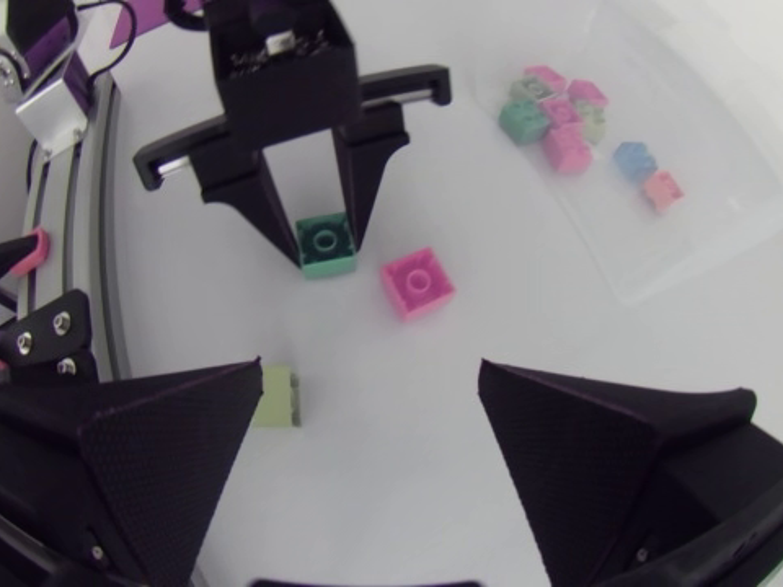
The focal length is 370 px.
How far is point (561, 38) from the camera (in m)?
0.171
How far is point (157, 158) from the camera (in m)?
0.151
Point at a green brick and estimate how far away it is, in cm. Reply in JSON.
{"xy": [322, 230], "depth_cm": 22.2}
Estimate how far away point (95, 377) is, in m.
0.156
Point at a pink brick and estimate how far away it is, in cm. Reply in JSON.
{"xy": [420, 291], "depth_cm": 20.3}
